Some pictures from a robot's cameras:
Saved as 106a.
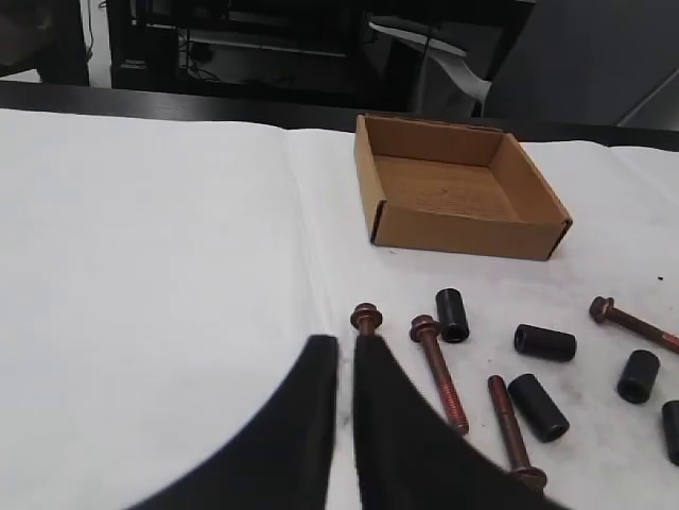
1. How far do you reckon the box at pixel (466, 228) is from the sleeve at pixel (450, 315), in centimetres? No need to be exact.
9 centimetres
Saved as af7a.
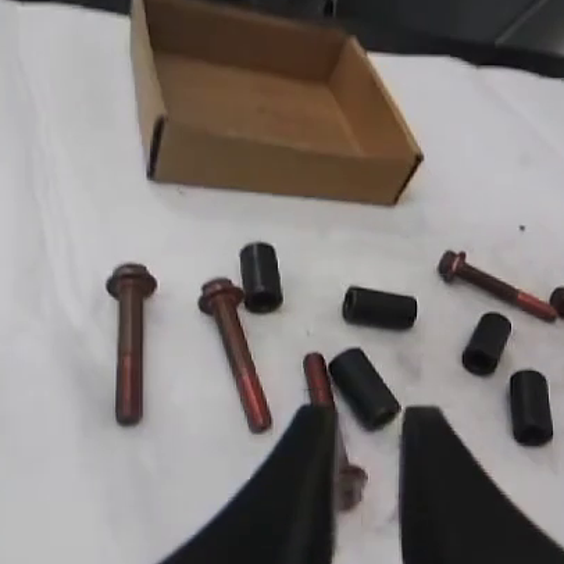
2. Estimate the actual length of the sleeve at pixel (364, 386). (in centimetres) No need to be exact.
4 centimetres
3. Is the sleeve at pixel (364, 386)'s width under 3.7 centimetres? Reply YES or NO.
YES
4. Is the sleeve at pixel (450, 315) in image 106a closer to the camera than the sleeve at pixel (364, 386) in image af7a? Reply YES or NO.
NO
